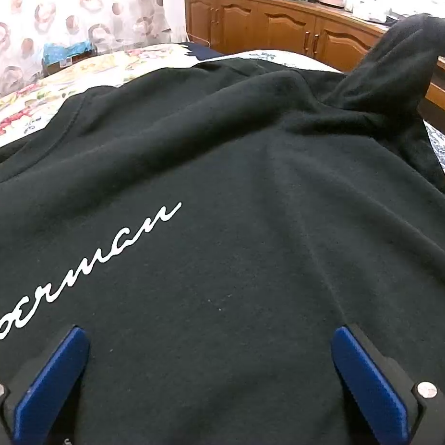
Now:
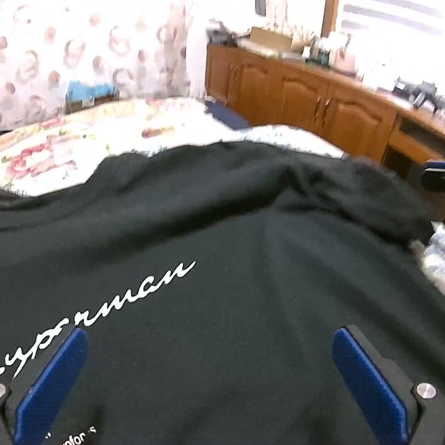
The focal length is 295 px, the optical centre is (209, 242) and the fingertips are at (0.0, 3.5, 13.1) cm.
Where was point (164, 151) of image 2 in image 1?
[136, 79]
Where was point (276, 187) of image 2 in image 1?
[276, 102]
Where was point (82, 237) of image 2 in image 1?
[43, 191]
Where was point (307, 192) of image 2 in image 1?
[316, 106]
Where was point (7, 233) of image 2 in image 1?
out of view
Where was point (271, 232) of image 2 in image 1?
[275, 157]
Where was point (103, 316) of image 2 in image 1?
[69, 286]
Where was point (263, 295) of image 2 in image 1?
[274, 236]
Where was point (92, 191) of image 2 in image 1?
[54, 137]
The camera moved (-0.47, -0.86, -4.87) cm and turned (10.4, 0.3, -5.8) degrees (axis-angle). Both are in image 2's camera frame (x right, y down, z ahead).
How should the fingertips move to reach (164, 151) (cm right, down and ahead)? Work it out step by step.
Match in image 1: (136, 79)
Lens distortion: too large to triangulate
Depth by eye ≈ 29.2 cm
Right of the camera ≈ -4.7 cm
Down from the camera ≈ -9.3 cm
From the fingertips = (right, down, depth) - fingertips = (-4.7, -9.3, 29.2) - (0.0, 3.5, 13.1) = (-4.7, -12.8, 16.1) cm
Would the fingertips close on that exact spot? no
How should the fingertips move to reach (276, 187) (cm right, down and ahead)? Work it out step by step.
Match in image 1: (276, 102)
Lens distortion: too large to triangulate
Depth by eye ≈ 26.5 cm
Right of the camera ≈ 6.2 cm
Down from the camera ≈ -5.1 cm
From the fingertips = (right, down, depth) - fingertips = (6.2, -5.1, 26.5) - (0.0, 3.5, 13.1) = (6.2, -8.6, 13.4) cm
Would the fingertips close on that exact spot? no
